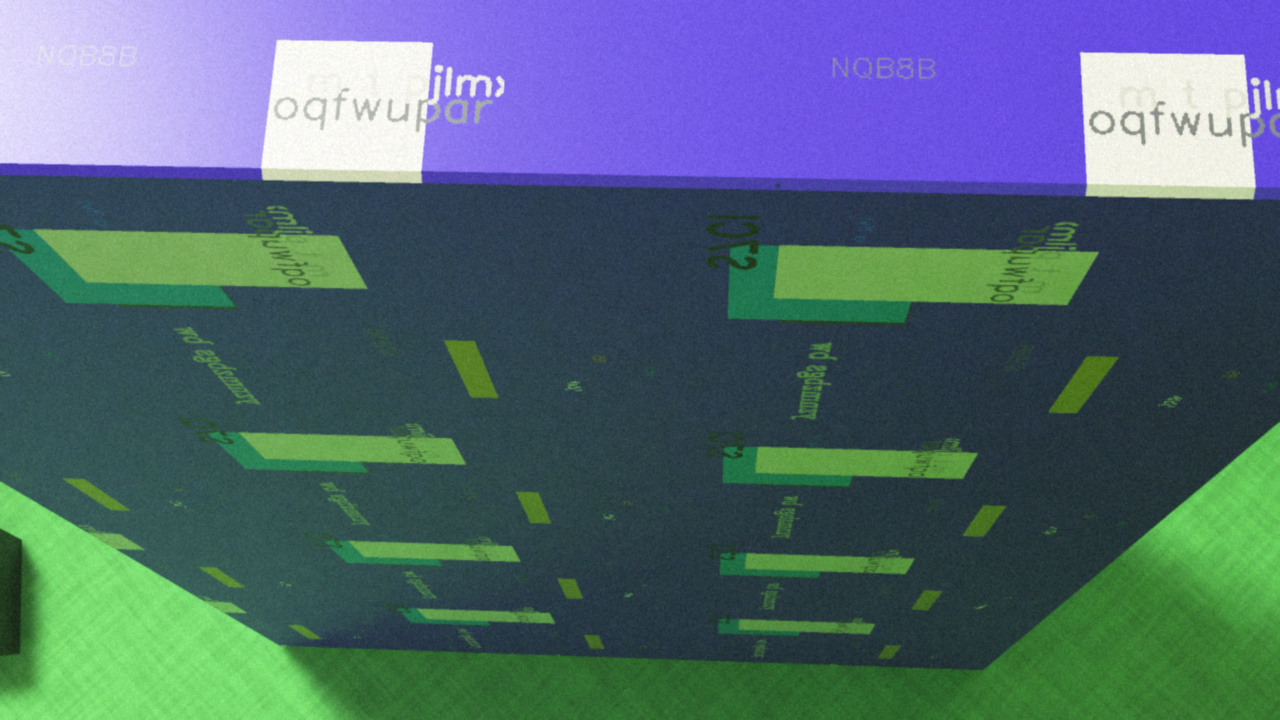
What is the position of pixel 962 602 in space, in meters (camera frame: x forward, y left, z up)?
(0.331, -0.066, -0.050)

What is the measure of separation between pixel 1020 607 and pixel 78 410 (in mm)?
197

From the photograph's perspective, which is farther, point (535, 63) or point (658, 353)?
point (658, 353)

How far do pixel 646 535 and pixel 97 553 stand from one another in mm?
222

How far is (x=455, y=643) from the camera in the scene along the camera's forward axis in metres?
0.42

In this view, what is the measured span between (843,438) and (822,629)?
16.2 cm

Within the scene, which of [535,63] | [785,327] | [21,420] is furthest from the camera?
[21,420]

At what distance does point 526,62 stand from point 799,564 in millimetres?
172

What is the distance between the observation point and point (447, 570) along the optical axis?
1.052ft

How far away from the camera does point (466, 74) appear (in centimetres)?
14.7

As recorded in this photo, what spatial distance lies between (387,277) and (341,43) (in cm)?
2.8

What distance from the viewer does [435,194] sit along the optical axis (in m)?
0.15

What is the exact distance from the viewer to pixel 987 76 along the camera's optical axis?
145mm

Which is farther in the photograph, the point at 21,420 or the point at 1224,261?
the point at 21,420

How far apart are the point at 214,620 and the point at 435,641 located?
0.219 ft

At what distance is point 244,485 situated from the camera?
25.8cm

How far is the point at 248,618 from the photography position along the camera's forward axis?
1.279 ft

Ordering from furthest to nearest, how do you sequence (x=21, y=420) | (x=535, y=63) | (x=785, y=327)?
(x=21, y=420)
(x=785, y=327)
(x=535, y=63)

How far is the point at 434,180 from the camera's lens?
0.14m

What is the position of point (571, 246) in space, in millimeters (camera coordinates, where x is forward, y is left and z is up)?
(157, 7, 11)

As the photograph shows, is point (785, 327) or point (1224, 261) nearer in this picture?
point (1224, 261)

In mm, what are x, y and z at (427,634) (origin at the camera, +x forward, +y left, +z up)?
(403, 53, -68)

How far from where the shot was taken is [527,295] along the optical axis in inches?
6.73
